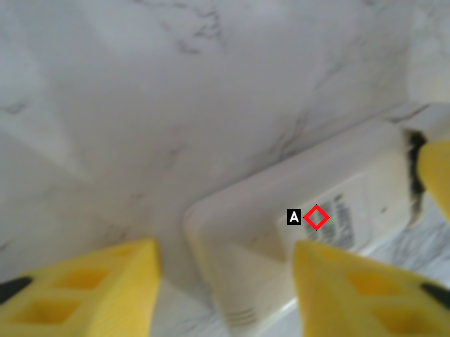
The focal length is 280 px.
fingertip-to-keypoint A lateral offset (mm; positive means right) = 31
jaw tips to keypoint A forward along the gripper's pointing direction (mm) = 7
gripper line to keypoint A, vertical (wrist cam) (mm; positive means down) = -10
